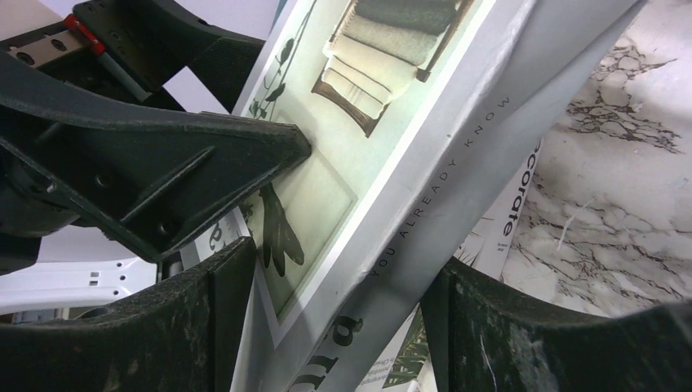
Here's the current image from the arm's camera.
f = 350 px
Operator: What's the distance from my viewpoint to the spot at pixel (247, 138) (millimeters)? Format: JSON
Robot: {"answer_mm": 134}
Operator: What's the distance from my viewpoint to the spot at pixel (23, 56) (millimeters)? Format: JSON
Robot: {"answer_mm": 144}
Operator: What's the distance from my viewpoint to the spot at pixel (241, 223) (millimeters)? Format: JSON
Robot: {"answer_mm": 167}
Operator: What's the distance from my viewpoint to the spot at pixel (215, 214) (millimeters)? Format: JSON
Robot: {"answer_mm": 150}
Operator: What's the distance from my viewpoint to the spot at pixel (538, 148) (millimeters)? Format: JSON
Robot: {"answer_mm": 259}
Operator: What's the distance from my viewpoint to the spot at pixel (196, 299) (millimeters)? Format: JSON
Robot: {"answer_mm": 88}
